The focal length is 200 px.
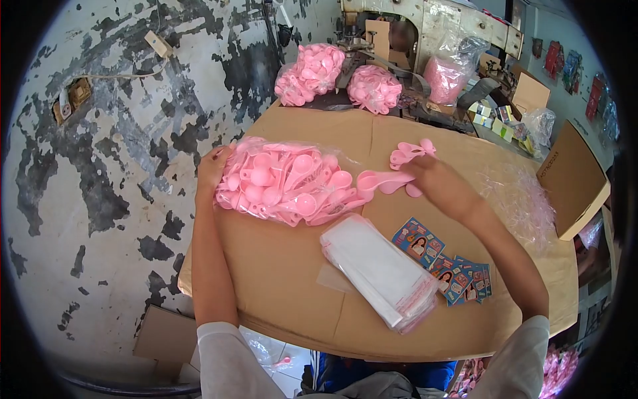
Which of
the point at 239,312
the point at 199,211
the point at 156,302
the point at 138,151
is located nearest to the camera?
the point at 239,312

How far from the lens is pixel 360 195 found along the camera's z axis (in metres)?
0.39

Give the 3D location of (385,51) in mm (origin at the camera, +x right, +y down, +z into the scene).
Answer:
(295, -606, 663)

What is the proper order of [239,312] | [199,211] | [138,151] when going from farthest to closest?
[138,151]
[199,211]
[239,312]

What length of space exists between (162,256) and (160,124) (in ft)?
1.95

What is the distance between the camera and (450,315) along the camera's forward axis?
0.774 ft

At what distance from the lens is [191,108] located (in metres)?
0.76

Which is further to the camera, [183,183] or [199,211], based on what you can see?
[183,183]

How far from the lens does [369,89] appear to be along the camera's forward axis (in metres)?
0.52

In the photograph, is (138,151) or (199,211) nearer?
(199,211)

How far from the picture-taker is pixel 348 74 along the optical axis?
60.9cm

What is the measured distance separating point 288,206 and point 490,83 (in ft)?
2.68

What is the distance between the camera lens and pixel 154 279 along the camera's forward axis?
0.68 m

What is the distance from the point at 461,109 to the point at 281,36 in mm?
1339

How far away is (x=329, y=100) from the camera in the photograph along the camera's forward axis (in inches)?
25.19

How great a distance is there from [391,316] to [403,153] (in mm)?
345

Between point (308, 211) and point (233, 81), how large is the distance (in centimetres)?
102.3

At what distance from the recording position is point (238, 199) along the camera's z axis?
0.38 m

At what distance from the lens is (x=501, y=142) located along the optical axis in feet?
1.53

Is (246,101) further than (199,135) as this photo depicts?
Yes

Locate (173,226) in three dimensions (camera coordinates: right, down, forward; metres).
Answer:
(-0.673, 0.145, 0.793)

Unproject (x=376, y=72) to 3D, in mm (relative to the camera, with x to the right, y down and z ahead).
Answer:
(223, -447, 616)

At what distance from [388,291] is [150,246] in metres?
0.93
